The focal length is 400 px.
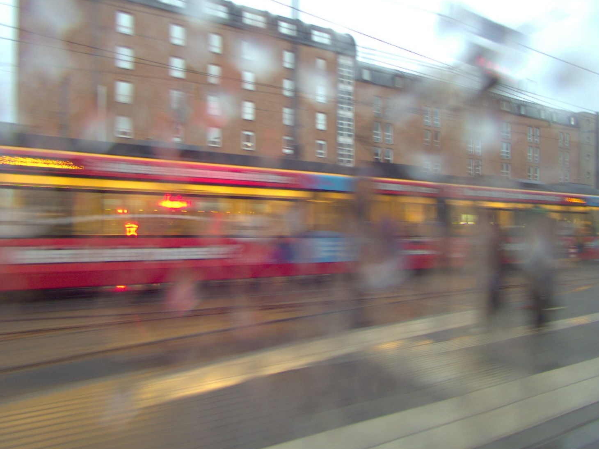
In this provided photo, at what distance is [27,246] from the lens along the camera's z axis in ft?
25.0

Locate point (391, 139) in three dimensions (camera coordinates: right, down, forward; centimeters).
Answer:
(1050, -942, 4720)

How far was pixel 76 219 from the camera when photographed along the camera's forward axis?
810cm

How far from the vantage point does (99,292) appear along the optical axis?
8.38 meters

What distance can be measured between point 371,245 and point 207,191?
5.19 m

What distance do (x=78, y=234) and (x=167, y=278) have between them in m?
2.05

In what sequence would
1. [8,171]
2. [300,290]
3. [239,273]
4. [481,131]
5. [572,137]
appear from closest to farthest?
[481,131] → [8,171] → [239,273] → [300,290] → [572,137]

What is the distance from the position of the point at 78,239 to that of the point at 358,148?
129 ft

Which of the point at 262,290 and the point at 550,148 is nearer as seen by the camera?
the point at 262,290

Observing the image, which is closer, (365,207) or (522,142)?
(365,207)

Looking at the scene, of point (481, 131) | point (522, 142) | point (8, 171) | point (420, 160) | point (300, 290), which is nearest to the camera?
point (481, 131)

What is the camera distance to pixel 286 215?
10572 millimetres

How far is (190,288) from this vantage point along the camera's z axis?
9.36 meters

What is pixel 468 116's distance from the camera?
4.07m

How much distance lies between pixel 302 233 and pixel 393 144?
39.1 meters

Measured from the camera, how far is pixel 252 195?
33.5ft

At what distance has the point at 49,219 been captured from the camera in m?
7.86

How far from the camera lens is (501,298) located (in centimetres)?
592

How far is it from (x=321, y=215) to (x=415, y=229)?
140 inches

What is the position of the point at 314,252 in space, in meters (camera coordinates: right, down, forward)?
(0.40, 0.74, 11.05)

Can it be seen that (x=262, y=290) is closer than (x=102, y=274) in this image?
No

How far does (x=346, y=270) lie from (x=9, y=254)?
8.01 metres

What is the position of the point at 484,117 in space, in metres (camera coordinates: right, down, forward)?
(1.80, -1.00, 4.03)
